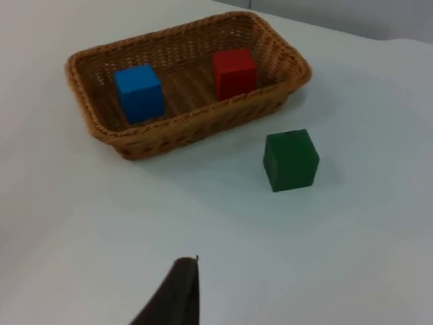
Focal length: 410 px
closer to camera (the surface at (391, 32) vs the surface at (325, 236))	the surface at (325, 236)
range to the surface at (10, 222)	18.2 inches
the green cube at (291, 160) distance from viewpoint	17.7 inches
the basket at (183, 132) distance to camera	19.8 inches
the surface at (154, 292) observed depth	16.0 inches
Euclidean the green cube at (291, 160)–the basket at (183, 132)	5.4 inches
viewer distance to the surface at (358, 96)	23.4 inches
